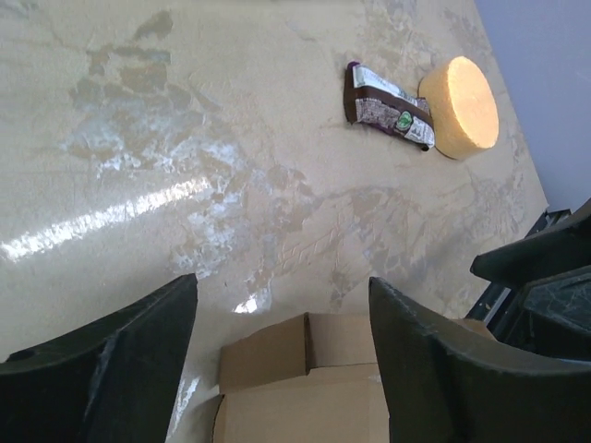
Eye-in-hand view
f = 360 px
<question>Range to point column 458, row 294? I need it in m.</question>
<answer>0.381 m.</answer>
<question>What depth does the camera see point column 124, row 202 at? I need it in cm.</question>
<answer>19.7 cm.</answer>
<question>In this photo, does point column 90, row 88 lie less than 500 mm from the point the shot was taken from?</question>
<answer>Yep.</answer>
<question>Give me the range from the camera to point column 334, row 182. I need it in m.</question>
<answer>0.298 m.</answer>
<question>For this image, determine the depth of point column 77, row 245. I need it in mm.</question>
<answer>179 mm.</answer>
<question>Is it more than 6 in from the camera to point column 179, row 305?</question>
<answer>Nope.</answer>
